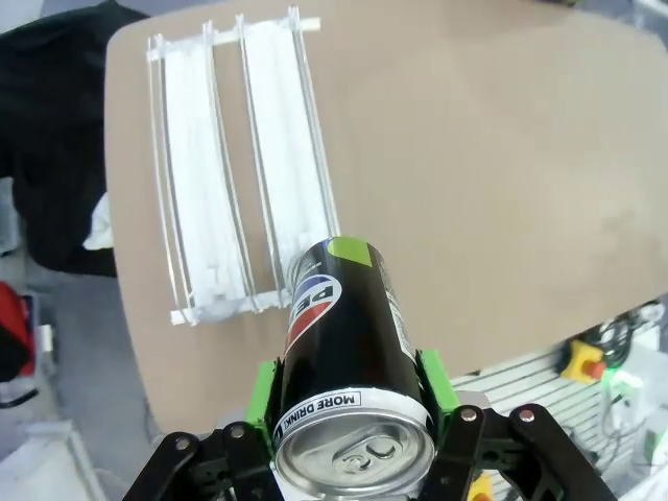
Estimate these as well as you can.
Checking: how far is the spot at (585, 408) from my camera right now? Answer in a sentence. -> I'd say 0.715 m.
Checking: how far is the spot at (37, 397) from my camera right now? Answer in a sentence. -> I'd say 1.193 m.
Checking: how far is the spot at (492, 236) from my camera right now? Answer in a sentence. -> I'd say 0.509 m.
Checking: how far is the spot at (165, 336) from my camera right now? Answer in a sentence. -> I'd say 0.447 m.
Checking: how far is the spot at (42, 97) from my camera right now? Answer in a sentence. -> I'd say 0.621 m.
